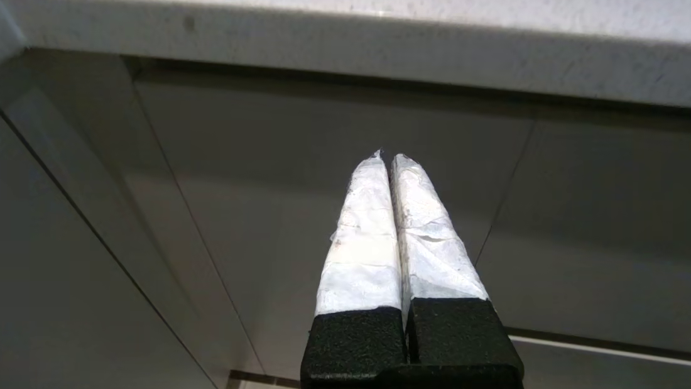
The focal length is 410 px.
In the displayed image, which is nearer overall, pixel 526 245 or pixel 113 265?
pixel 526 245

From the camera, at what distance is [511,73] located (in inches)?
9.26

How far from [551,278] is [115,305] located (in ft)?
1.519

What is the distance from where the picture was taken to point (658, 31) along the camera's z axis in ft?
0.707

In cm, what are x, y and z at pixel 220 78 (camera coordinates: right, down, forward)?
(-9.0, -8.4, 29.7)

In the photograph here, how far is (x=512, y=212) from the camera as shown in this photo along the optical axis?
351 millimetres

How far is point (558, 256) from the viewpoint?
1.275 feet

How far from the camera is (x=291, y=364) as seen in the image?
778mm

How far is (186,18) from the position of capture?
24.7 centimetres

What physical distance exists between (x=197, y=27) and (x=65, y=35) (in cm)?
9.8

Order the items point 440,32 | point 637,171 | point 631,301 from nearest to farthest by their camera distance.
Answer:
point 440,32 → point 637,171 → point 631,301

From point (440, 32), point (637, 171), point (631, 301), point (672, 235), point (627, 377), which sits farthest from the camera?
point (627, 377)

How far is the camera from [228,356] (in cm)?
77.9

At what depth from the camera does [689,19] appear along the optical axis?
0.224 m

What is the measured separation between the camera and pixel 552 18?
0.741 ft

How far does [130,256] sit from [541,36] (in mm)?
454

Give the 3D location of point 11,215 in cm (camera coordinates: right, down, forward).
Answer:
(-25.2, 1.6, 31.1)

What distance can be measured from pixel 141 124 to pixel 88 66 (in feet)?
0.200

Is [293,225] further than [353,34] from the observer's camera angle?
Yes

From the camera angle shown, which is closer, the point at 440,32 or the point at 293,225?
the point at 440,32

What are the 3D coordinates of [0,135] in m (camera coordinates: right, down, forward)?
(-0.247, -0.042, 0.295)

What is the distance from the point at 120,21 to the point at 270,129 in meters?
0.120

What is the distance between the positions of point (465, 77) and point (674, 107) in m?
0.138
